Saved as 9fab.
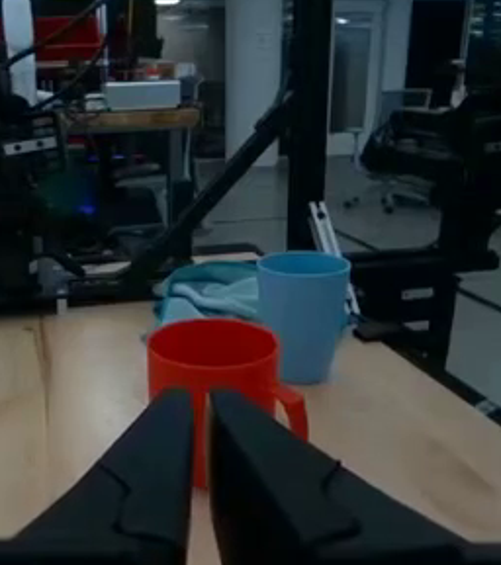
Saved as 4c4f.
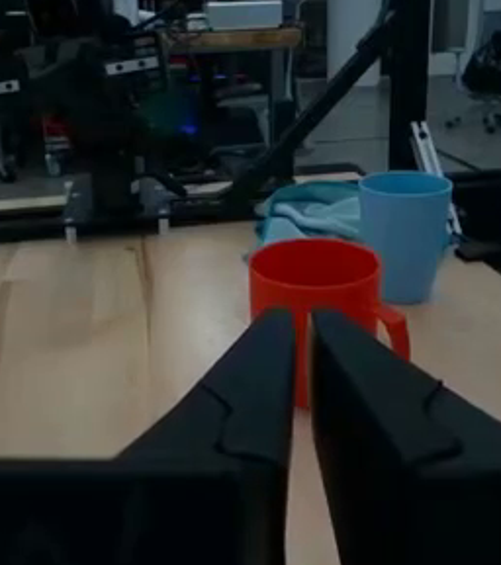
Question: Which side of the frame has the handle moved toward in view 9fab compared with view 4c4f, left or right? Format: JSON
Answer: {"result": "left"}

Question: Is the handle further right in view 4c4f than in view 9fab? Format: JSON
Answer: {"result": "yes"}

